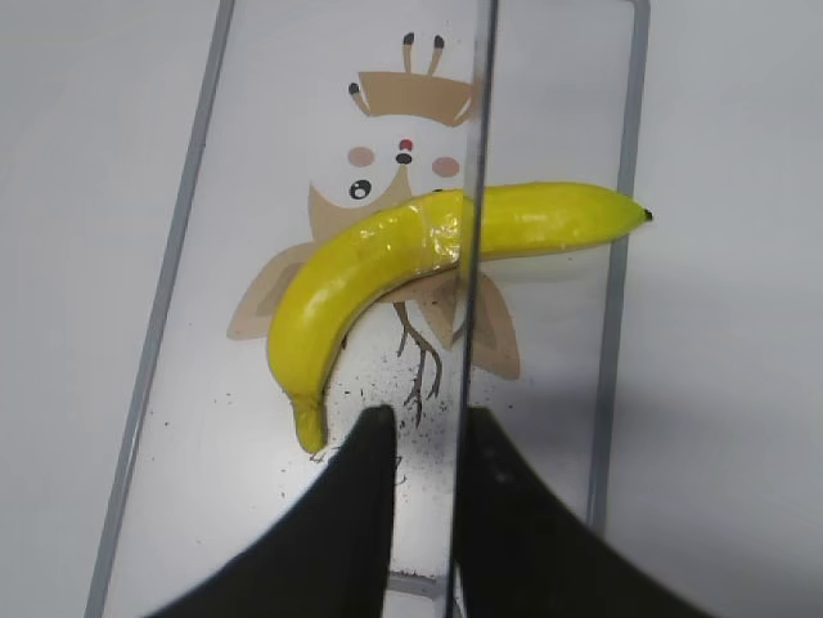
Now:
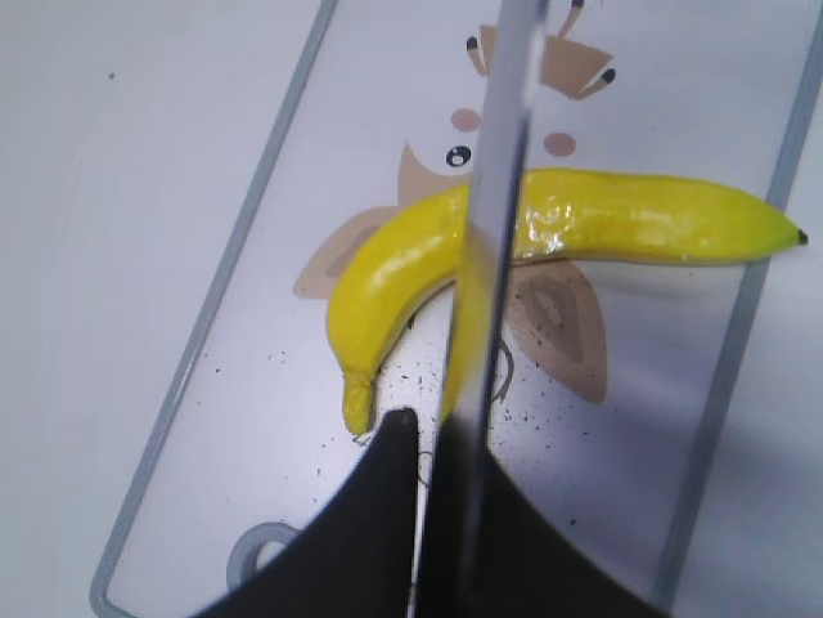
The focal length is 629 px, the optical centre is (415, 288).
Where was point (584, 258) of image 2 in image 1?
[483, 259]
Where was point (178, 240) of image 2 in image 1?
[102, 307]
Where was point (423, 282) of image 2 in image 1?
[351, 305]
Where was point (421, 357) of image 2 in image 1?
[359, 371]
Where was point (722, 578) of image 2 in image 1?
[639, 503]
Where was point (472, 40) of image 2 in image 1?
[353, 86]
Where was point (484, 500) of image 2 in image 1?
on the gripper
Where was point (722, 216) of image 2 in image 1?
[585, 209]
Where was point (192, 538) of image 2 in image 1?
[172, 586]
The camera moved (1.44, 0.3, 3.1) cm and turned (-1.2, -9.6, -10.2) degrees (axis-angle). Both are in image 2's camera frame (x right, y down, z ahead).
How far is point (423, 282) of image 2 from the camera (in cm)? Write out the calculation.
Same point in image 1: (351, 305)
Lens distortion: small
Without the rotation = (351, 305) rotated by (1.2, 9.6, 10.2) degrees = (455, 290)
Shift in x = 455 - 423 = 32 px
Pixels from centre = 455 - 415 = 40 px
Depth = (focal length · move right - pixels from centre · move ahead) / shift = (629 · 1.44 - 40 · 3.1) / 32 = (905.76 - 124) / 32 = 781.76 / 32 = 24.4 cm
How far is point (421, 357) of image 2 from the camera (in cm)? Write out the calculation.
Same point in image 1: (359, 371)
Lens distortion: small
Without the rotation = (359, 371) rotated by (1.2, 9.6, 10.2) degrees = (451, 356)
Shift in x = 451 - 421 = 30 px
Pixels from centre = 451 - 415 = 36 px
Depth = (focal length · move right - pixels from centre · move ahead) / shift = (629 · 1.44 - 36 · 3.1) / 30 = (905.76 - 111.6) / 30 = 794.16 / 30 = 26.5 cm
